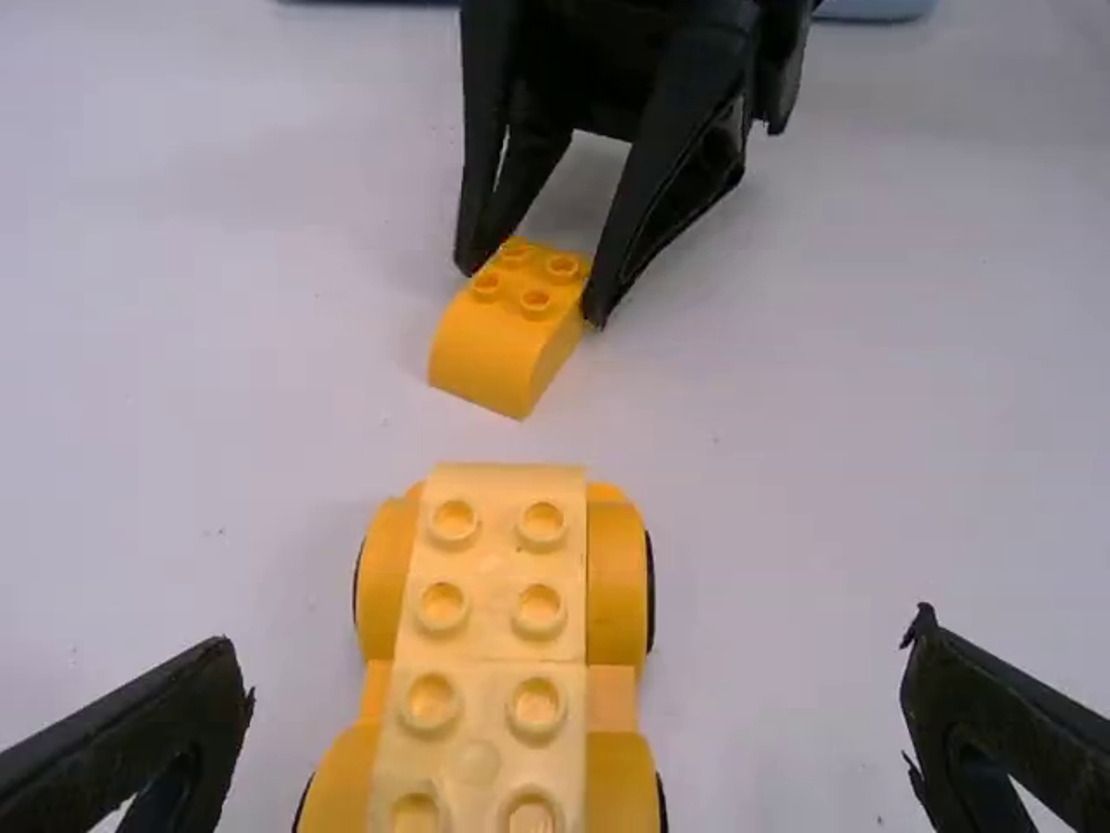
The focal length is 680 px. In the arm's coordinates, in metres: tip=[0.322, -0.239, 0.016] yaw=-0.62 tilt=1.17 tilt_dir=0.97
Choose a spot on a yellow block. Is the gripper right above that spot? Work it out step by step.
Yellow block: pixel (507, 334)
Spot straight below the gripper: (578, 703)
Offset right in the picture ≈ -0.020 m
Offset up in the picture ≈ 0.105 m
Picture right, in the arm's axes = (cos(yaw), sin(yaw)) = (cos(-0.62), sin(-0.62)) = (0.814, -0.581)
Picture up, in the arm's axes = (-sin(yaw), cos(yaw)) = (0.581, 0.814)
Move = offset right · picture right + offset up · picture up = -0.020 · (0.814, -0.581) + 0.105 · (0.581, 0.814) = (0.045, 0.097) m
New position = tip + move = (0.322, -0.239) + (0.045, 0.097) = (0.367, -0.142) m
Length of the move = √(0.045² + 0.097²) = 0.107 m
Lined up (within 0.02 m)? 0.107 ≥ 0.02, so no
